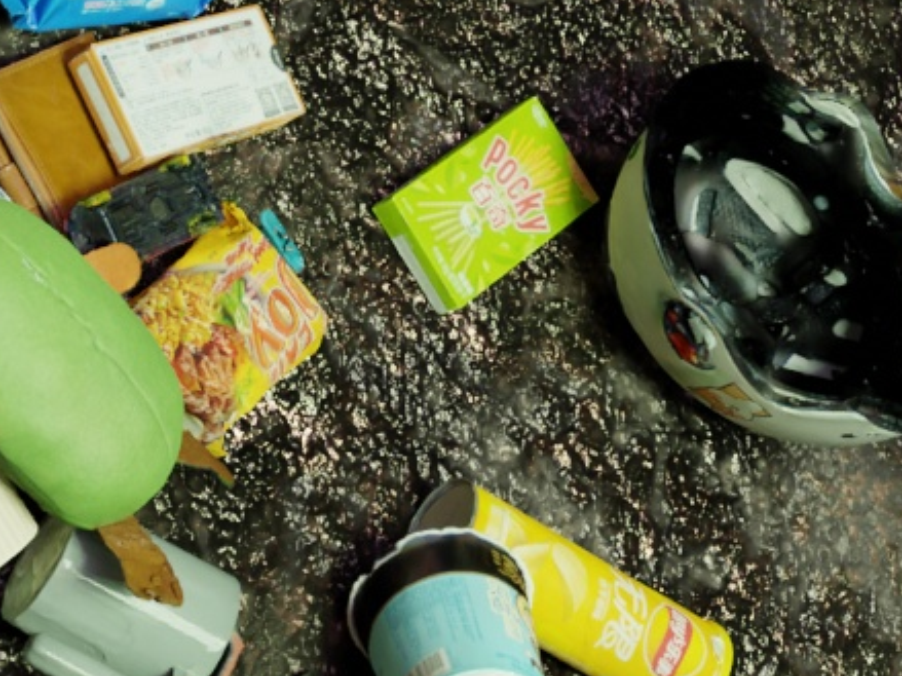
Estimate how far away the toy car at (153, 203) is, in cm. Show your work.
Edge pixels: (75, 245), (211, 184)
True size ~ 8.5 cm
Size in the image = sqrt((211 - 75)**2 + (245 - 184)**2) = 149 px
Focal length ~ 1890 px
Depth = focal length * true size / size in the image = 1890 * 8.5 / 149 = 107.8 cm
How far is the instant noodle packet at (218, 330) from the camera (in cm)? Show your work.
Edge pixels: (312, 294), (185, 426)
True size ~ 10.8 cm
Size in the image = sqrt((312 - 185)**2 + (426 - 294)**2) = 183 px
Depth = focal length * true size / size in the image = 1890 * 10.8 / 183 = 111.5 cm
